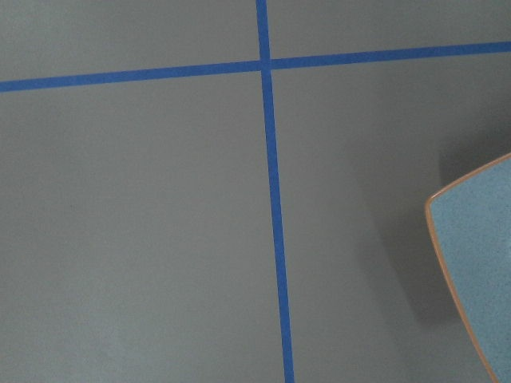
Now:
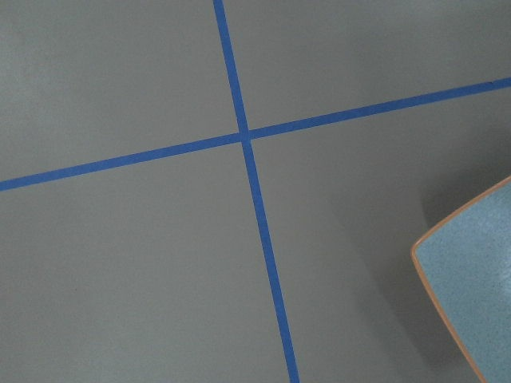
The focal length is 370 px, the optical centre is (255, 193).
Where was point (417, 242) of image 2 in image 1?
[432, 196]
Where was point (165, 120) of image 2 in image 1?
[182, 36]
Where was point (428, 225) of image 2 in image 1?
[442, 184]
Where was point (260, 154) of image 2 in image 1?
[279, 87]
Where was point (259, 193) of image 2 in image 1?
[272, 129]
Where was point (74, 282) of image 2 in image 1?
[70, 198]
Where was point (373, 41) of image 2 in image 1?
out of view
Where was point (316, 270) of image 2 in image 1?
[321, 215]
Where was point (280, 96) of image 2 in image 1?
[309, 26]
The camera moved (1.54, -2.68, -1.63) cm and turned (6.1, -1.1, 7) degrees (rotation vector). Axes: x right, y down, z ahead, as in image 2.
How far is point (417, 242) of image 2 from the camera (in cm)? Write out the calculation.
Match in image 1: (432, 196)
Lens distortion: small
Without the rotation = (432, 196) rotated by (-6.1, 1.1, -7) degrees = (443, 213)
Parallax in y = 213 - 242 = -29 px
Pixels from centre = 213 - 193 = 20 px
Depth = (focal length * move down - pixels from centre * move ahead) / parallax = (370 * (-2.68) - 20 * (-1.63)) / (-29) = (-991.6 - (-32.6)) / (-29) = -959 / (-29) = 33.1 cm
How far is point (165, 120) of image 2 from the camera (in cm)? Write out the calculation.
Match in image 1: (182, 36)
Lens distortion: small
Without the rotation = (182, 36) rotated by (-6.1, 1.1, -7) degrees = (176, 90)
Parallax in y = 90 - 120 = -30 px
Pixels from centre = 90 - 193 = -103 px
Depth = (focal length * move down - pixels from centre * move ahead) / parallax = (370 * (-2.68) - (-103) * (-1.63)) / (-30) = (-991.6 - 167.89) / (-30) = -1159.49 / (-30) = 38.6 cm
